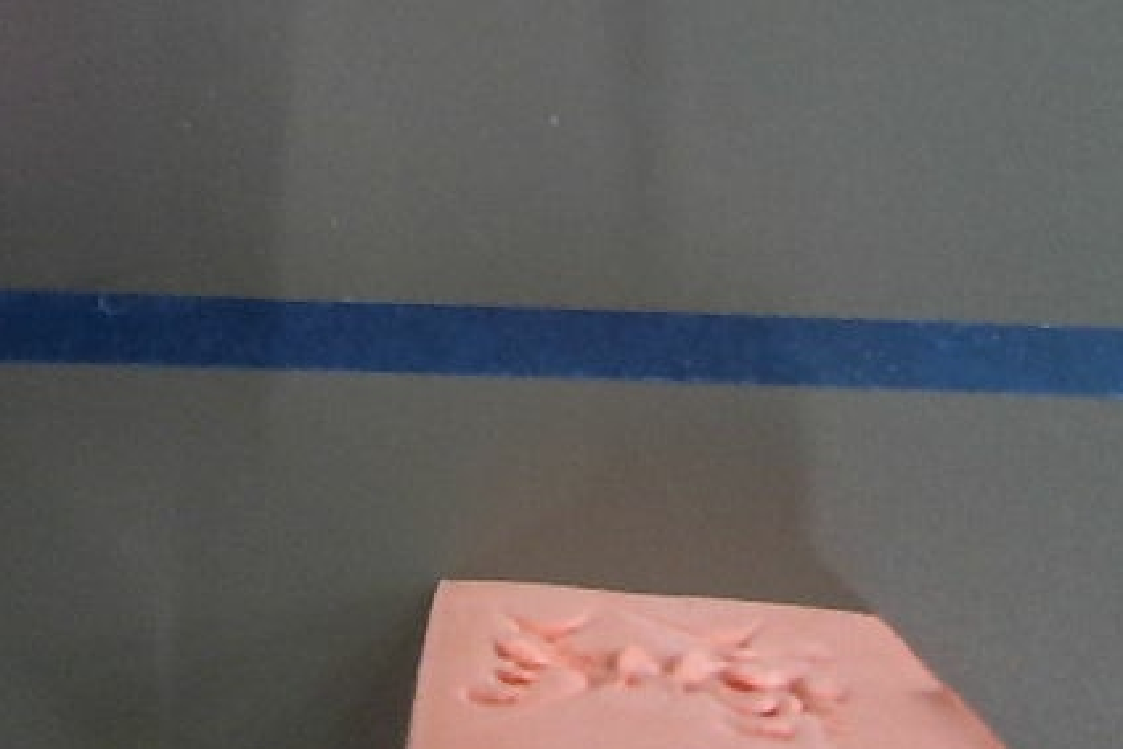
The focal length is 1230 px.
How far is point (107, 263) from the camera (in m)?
0.167
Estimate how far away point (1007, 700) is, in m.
0.173
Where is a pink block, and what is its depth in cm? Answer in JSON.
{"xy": [597, 729], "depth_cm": 12.3}
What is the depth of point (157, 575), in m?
0.168
